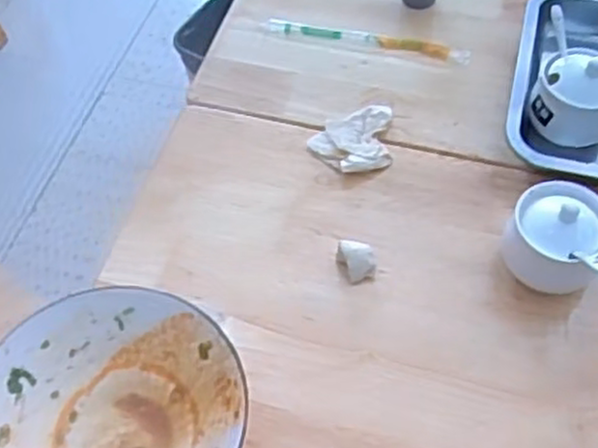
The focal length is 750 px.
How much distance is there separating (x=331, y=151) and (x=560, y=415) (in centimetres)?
33.2

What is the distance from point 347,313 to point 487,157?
23.1cm

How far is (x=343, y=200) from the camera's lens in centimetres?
74.5

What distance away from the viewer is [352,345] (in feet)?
2.143

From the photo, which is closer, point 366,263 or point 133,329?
point 133,329

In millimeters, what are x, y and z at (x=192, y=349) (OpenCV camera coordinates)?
(-84, 99, 596)

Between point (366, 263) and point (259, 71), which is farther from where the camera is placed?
point (259, 71)

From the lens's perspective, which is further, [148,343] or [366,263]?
[366,263]

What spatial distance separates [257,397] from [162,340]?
91 mm

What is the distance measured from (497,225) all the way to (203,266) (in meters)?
0.283

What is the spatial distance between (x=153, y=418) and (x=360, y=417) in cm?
16.8

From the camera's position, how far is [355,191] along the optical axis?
29.63 inches

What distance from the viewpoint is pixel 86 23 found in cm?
277.7

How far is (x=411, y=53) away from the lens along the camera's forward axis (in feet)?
2.839

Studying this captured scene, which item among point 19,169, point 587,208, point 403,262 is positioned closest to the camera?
point 587,208

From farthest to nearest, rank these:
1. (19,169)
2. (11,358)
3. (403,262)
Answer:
(19,169)
(403,262)
(11,358)

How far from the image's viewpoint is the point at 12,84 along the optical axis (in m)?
2.011

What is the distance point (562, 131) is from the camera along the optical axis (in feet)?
2.447

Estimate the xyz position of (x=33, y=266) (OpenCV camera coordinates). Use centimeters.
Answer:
(-56.6, 8.9, 160.6)

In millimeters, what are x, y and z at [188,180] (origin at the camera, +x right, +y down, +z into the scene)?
(-111, -44, 759)

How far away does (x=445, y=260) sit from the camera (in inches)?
27.89

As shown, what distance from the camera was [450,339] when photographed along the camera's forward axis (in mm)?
661

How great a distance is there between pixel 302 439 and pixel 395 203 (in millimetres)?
258
